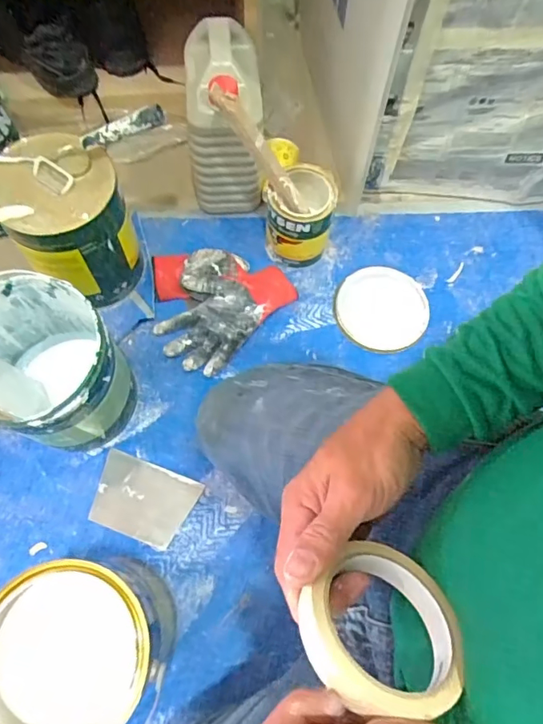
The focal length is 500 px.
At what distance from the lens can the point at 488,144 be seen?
2.614 feet

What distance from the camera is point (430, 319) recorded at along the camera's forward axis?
2.712ft

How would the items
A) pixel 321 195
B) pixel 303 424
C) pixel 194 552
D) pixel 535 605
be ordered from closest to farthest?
pixel 535 605, pixel 303 424, pixel 194 552, pixel 321 195

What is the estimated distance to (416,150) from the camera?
2.638 feet

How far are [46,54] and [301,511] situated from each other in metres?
0.833

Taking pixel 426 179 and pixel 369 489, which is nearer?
pixel 369 489

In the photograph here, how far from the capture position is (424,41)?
24.72 inches

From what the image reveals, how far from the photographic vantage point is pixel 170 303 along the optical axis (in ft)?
2.633

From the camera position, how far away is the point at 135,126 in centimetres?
61.0

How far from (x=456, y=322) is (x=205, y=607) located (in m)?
0.575

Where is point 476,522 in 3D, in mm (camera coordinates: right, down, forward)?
(118, 92, 290)

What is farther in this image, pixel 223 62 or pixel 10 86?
pixel 10 86

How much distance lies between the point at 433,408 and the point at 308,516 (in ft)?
0.366

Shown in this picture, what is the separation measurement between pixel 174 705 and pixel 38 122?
0.923 meters

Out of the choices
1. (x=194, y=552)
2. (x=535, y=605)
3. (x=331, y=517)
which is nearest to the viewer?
(x=535, y=605)

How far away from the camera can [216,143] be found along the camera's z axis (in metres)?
0.731

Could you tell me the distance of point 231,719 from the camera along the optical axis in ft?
1.529

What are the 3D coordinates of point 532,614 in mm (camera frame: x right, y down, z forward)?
(118, 114, 227)

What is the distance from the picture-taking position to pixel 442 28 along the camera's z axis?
0.614 metres

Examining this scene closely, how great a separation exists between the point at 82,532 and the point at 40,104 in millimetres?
702

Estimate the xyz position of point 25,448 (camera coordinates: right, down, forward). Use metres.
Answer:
(-0.352, 0.124, 0.720)

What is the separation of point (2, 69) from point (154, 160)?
275 millimetres

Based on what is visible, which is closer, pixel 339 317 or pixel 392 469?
pixel 392 469
